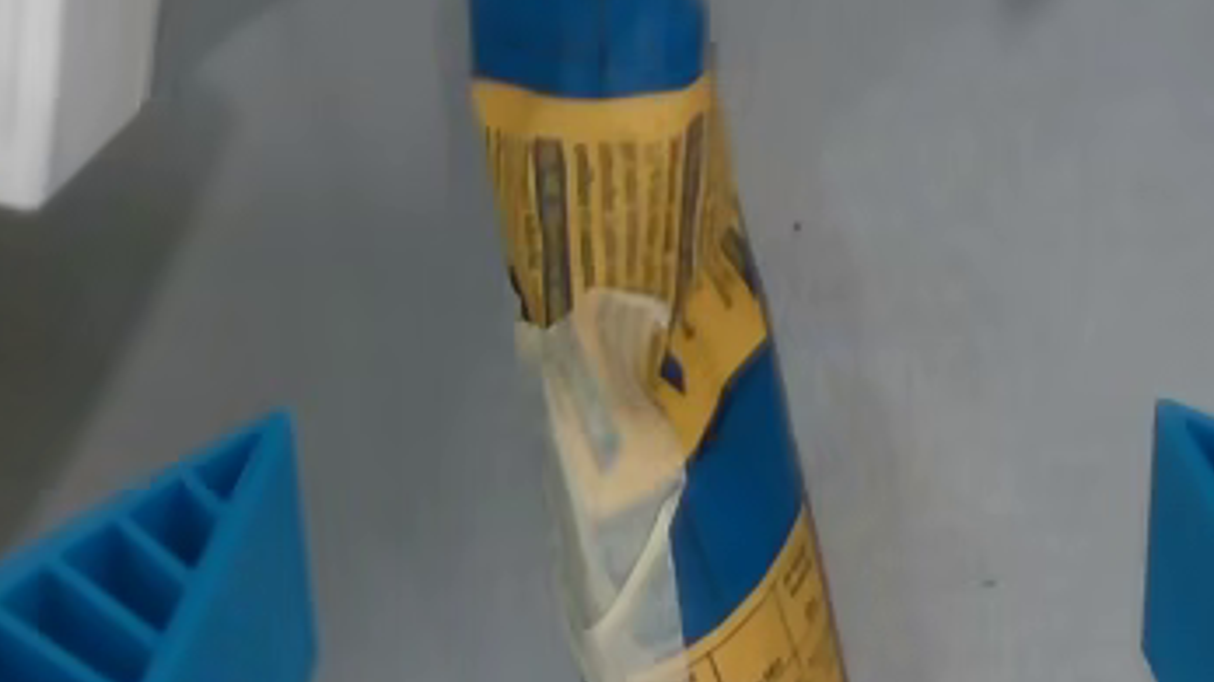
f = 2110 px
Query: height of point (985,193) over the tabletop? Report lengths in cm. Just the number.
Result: 0.0
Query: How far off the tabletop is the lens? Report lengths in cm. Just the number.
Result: 24.5
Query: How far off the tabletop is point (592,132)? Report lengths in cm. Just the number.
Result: 3.6
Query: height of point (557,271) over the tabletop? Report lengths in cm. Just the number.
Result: 3.5
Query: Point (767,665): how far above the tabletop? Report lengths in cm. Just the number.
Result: 2.8
